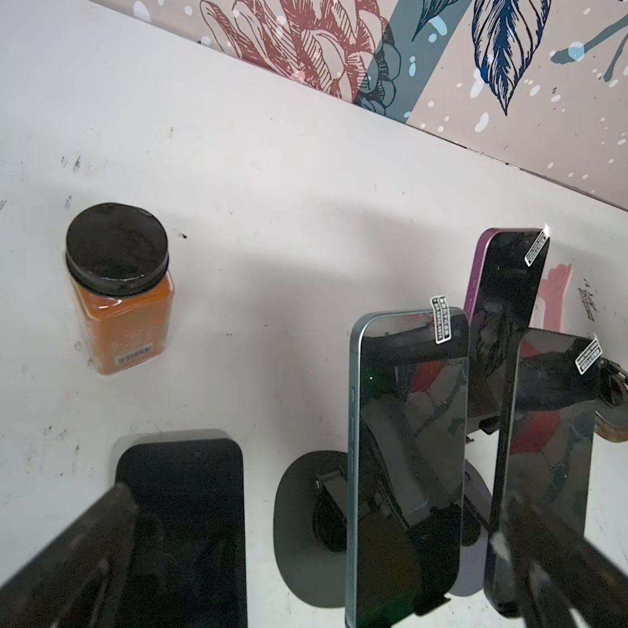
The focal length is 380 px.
> Is the tool tip closer to the dark stand at column 304, row 510 or the teal phone at column 409, row 451? Tell me briefly.
It's the teal phone that's closer.
> How would the gripper need to translate, in its own coordinates, for its tips to touch the orange jar at column 120, row 292? Tell me briefly.
Travel 8.6 cm left, 0.7 cm up and 9.2 cm forward.
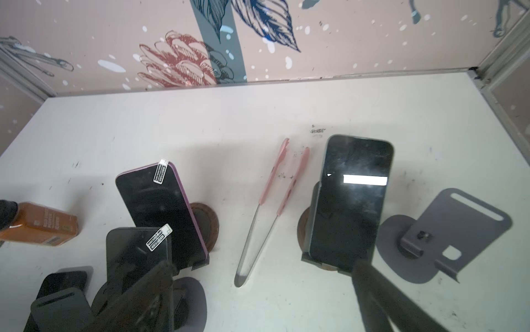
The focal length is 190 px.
> Is the tool tip closer to the wood-based stand at column 210, row 227 or the purple-edged phone at column 160, row 207? Tell me briefly.
It's the purple-edged phone that's closer.
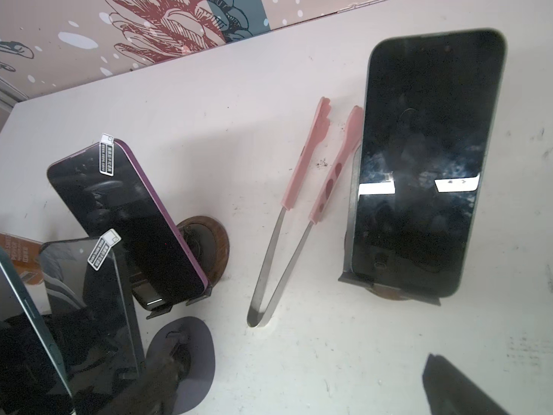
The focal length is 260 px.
> Is the tool tip closer to the teal-edged phone at column 0, row 334 or the lone phone at column 424, row 157? Tell me briefly.
It's the lone phone that's closer.
